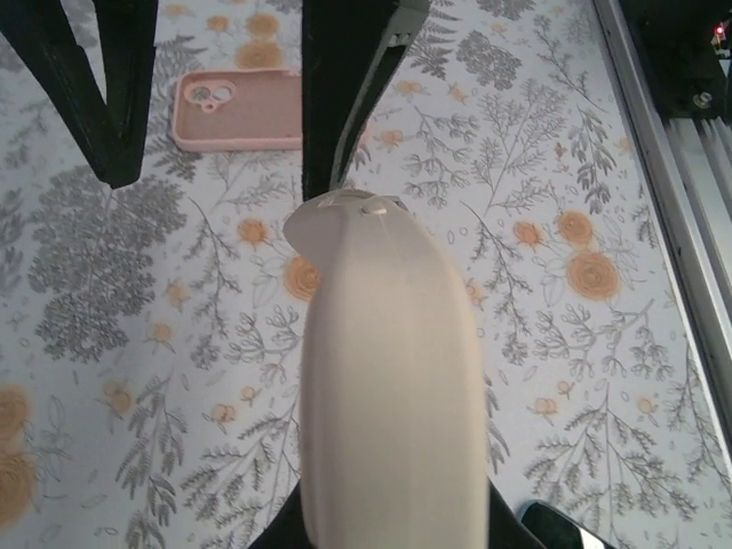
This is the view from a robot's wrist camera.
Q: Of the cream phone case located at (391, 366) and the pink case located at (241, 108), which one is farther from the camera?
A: the pink case
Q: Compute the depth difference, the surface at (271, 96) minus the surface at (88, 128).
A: 0.249 metres
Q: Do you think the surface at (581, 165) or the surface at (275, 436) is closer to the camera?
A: the surface at (275, 436)
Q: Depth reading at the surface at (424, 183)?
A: 0.384 metres
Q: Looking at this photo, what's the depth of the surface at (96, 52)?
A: 0.428 metres
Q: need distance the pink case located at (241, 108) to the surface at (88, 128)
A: 0.259 metres
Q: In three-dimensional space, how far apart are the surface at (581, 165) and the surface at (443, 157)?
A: 0.115 metres
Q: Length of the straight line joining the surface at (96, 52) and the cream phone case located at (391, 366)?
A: 0.479 metres
